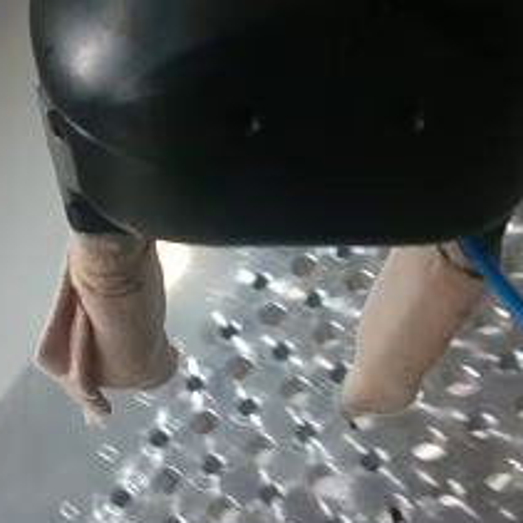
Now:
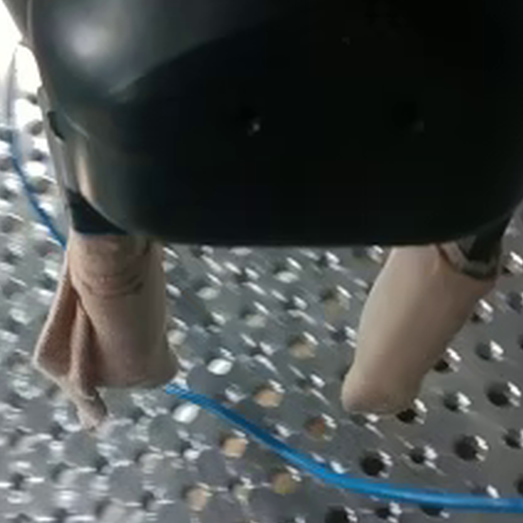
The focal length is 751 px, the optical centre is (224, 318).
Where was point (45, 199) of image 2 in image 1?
hidden
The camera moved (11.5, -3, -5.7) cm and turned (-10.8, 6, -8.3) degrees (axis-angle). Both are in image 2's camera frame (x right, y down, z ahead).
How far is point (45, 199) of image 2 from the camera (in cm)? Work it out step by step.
Same point in image 1: hidden, so can't triangulate
Depth ≈ 28.9 cm
